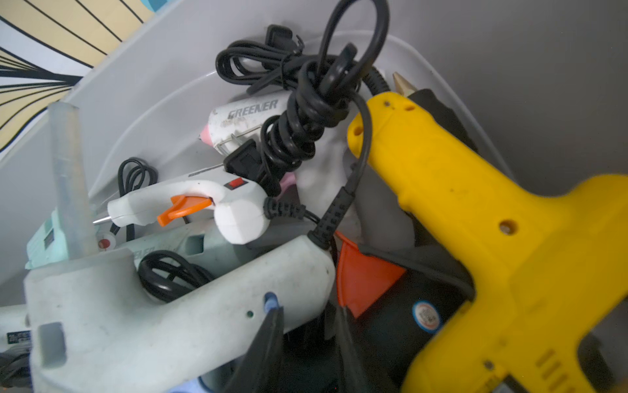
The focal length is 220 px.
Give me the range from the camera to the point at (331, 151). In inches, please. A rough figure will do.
~6 in
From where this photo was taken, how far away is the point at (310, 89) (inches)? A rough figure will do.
~4 in
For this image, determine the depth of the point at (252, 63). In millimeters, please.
~170 mm
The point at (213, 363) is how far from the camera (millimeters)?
~96 mm
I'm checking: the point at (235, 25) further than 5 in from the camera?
yes
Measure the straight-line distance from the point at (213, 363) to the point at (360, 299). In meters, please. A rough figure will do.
~0.07 m
